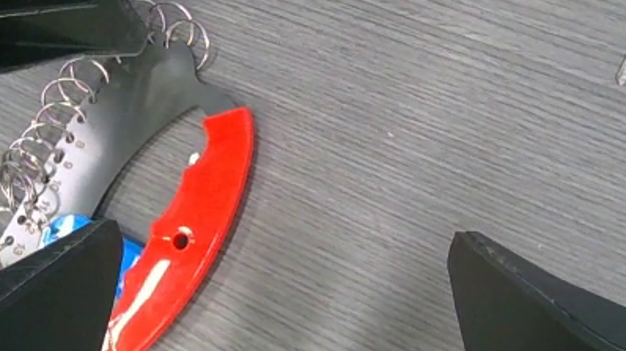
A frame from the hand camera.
**How far and in which direction is the red curved tag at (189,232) from the gripper's fingertips? Give it as x, y, z in centimeters using camera axes x right, y down, z forward.**
(-3.8, 0.6, 9.5)

